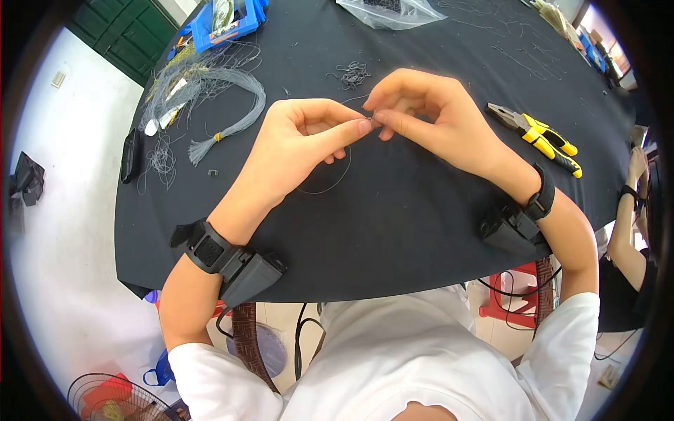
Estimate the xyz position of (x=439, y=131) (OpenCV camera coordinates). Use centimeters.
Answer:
(7.6, -5.9, 13.8)

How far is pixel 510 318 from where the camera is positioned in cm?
51.1

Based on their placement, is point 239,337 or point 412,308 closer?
point 239,337

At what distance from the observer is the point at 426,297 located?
1.058ft

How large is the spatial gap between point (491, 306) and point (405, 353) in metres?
0.891

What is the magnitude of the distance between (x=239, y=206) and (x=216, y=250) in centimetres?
4.4

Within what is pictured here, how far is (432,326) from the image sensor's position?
0.276 m

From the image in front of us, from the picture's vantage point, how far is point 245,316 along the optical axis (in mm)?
278

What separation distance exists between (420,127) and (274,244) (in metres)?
0.171

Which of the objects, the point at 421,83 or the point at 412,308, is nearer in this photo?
the point at 421,83

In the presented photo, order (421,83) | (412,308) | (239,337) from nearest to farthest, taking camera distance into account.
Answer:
1. (421,83)
2. (239,337)
3. (412,308)

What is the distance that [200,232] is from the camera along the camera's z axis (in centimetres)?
14.8

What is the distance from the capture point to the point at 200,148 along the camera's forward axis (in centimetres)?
23.7

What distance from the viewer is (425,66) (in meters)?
0.213

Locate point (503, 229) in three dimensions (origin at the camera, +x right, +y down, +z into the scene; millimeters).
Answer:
(145, 15, 145)

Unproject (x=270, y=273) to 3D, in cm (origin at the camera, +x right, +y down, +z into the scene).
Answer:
(-5.7, 5.4, 17.6)

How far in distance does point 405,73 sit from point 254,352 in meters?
0.381

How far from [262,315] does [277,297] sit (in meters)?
0.941

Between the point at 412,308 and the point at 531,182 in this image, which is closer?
the point at 531,182

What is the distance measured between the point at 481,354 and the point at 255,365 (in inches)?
11.92

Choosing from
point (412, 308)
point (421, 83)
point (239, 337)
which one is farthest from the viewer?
point (412, 308)

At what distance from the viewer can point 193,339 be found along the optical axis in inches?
6.74

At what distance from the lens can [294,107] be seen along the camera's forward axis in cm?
15.2
